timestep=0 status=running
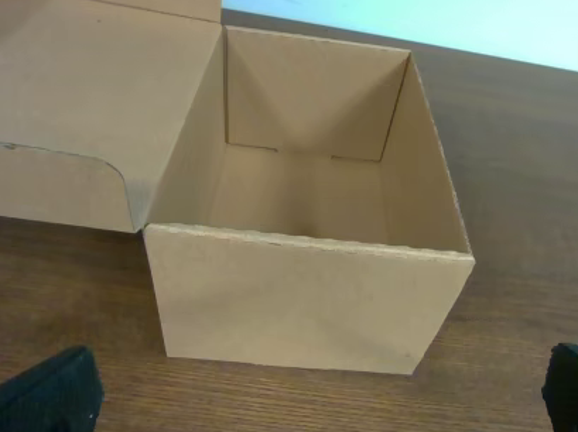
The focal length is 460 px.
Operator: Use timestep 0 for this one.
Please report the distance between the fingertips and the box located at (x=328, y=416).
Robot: 0.155 m
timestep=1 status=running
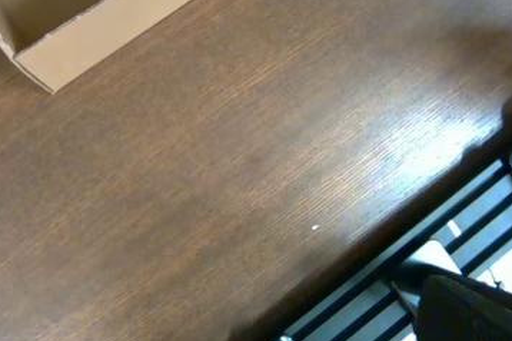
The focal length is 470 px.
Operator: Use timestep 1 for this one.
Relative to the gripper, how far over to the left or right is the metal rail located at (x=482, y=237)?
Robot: right 0.214 m
